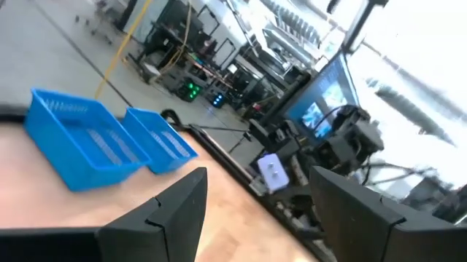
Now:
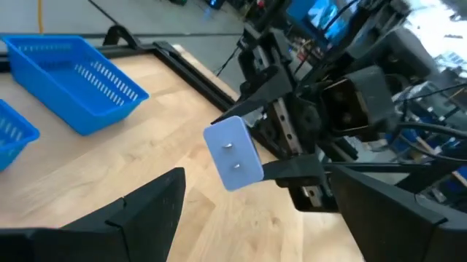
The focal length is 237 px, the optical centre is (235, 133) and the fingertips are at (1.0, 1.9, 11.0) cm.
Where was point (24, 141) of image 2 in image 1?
[140, 164]
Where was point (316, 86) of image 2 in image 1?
[312, 148]
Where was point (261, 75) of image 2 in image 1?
[282, 142]
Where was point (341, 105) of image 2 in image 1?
[326, 155]
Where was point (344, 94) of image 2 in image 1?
[327, 149]
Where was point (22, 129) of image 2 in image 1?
[140, 156]
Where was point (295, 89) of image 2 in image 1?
[303, 147]
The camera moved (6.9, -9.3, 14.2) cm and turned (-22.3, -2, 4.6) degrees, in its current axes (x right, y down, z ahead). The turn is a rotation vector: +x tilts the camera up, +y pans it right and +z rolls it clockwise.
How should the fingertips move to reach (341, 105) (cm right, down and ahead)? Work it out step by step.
Same point in image 1: (326, 155)
Lens distortion: small
Without the rotation = (326, 155) rotated by (22.3, 2, -4.6) degrees = (338, 52)
Shift in y = 52 − 105 = -53 px
Pixels from centre = 52 − 133 = -81 px
Depth = (focal length × move down − pixels from centre × move ahead) / shift = (237 × (-9.3) − (-81) × 14.2) / (-53) = (-2204.1 − (-1150.2)) / (-53) = -1053.9 / (-53) = 19.9 cm
Right of the camera = (x − centre x) × depth / focal length = (341 − 235) × 19.9 / 237 = 8.9 cm
Down from the camera = (y − centre y) × depth / focal length = (105 − 133) × 19.9 / 237 = -2.4 cm
Offset = (right, down, depth) − fingertips = (8.9, -2.4, 19.9) − (1.0, 1.9, 11.0) = (7.9, -4.3, 8.9) cm
Between the fingers? no
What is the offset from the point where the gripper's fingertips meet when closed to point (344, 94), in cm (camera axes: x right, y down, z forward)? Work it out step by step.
Same point in image 1: (327, 149)
Lens distortion: small
Without the rotation = (327, 149) rotated by (22.3, 2, -4.6) degrees = (340, 45)
Shift in y = 45 − 94 = -49 px
Pixels from centre = 45 − 133 = -88 px
Depth = (focal length × move down − pixels from centre × move ahead) / shift = (237 × (-9.3) − (-88) × 14.2) / (-49) = (-2204.1 − (-1249.6)) / (-49) = -954.5 / (-49) = 19.5 cm
Right of the camera = (x − centre x) × depth / focal length = (344 − 235) × 19.5 / 237 = 9.0 cm
Down from the camera = (y − centre y) × depth / focal length = (94 − 133) × 19.5 / 237 = -3.2 cm
Offset = (right, down, depth) − fingertips = (9.0, -3.2, 19.5) − (1.0, 1.9, 11.0) = (8.0, -5.1, 8.5) cm
Between the fingers? no
